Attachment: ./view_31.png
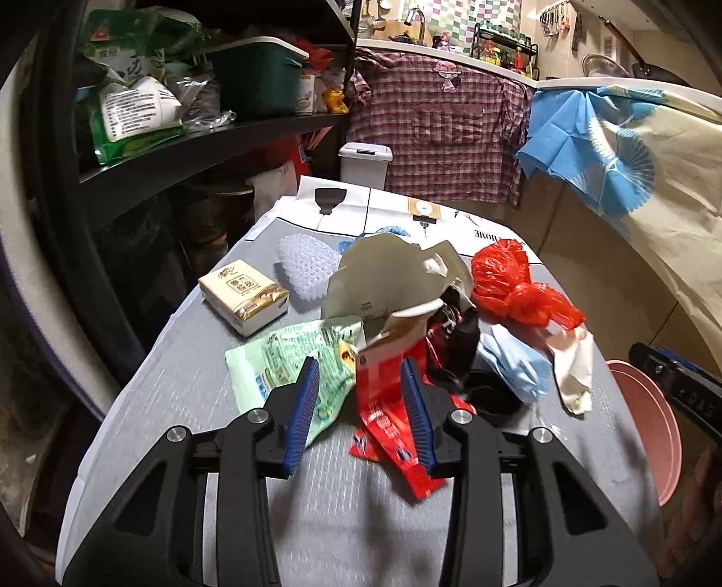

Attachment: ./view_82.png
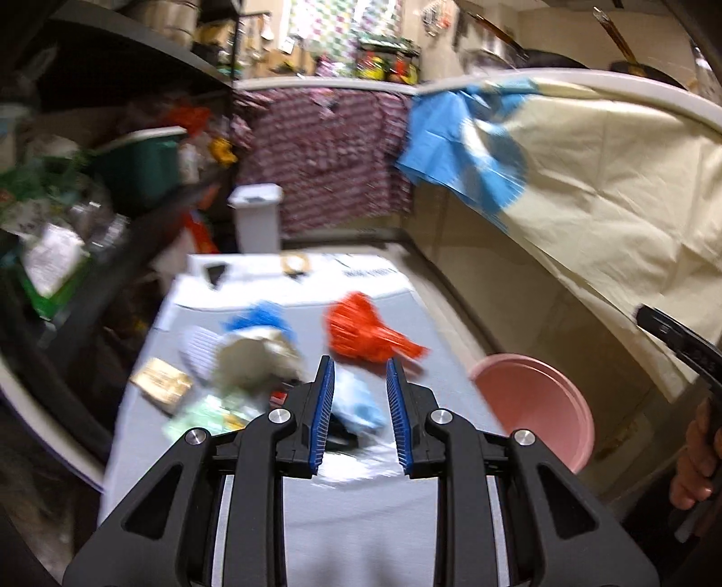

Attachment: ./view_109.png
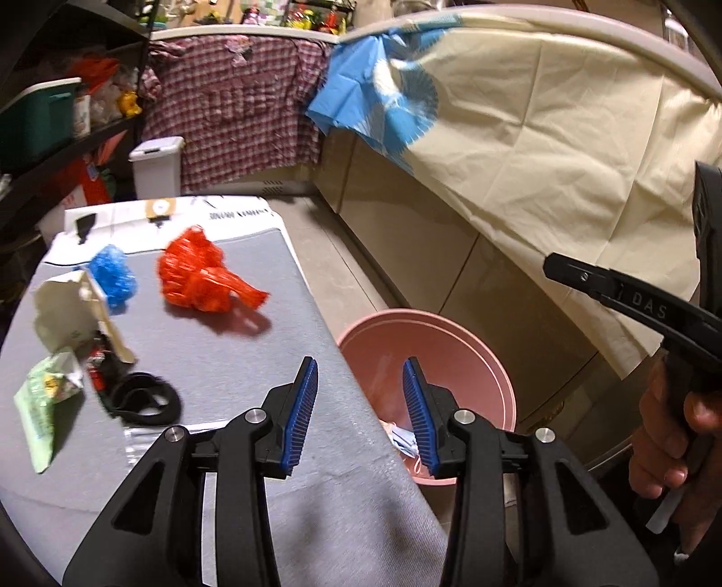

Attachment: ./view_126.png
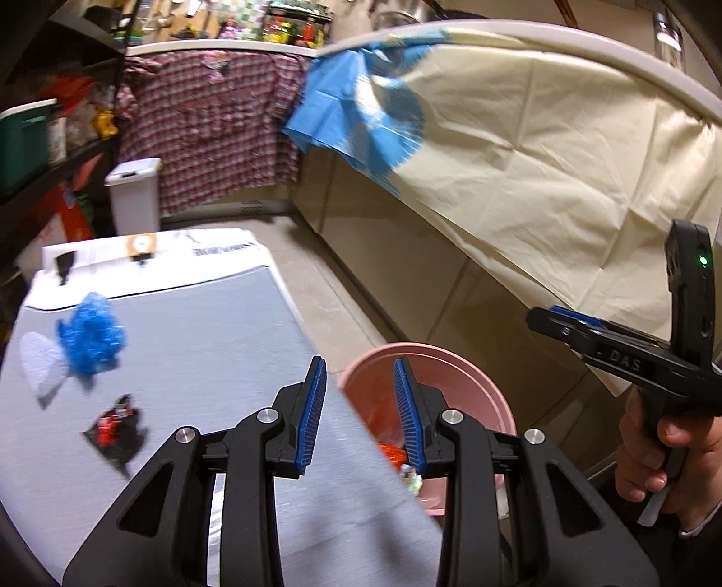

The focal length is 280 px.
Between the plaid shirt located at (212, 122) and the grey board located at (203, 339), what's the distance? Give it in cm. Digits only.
98.9
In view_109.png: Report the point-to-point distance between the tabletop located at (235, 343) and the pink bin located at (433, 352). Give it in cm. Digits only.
29.8
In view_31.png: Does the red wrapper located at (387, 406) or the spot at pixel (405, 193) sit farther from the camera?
spot at pixel (405, 193)
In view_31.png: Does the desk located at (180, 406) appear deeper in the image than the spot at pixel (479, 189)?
no
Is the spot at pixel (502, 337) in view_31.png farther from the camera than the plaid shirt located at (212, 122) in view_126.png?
no
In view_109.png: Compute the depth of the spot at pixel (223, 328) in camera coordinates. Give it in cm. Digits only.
25.6
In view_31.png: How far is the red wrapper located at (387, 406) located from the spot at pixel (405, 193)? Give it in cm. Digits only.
113.4
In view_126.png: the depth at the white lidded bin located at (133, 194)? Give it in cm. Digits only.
64.9
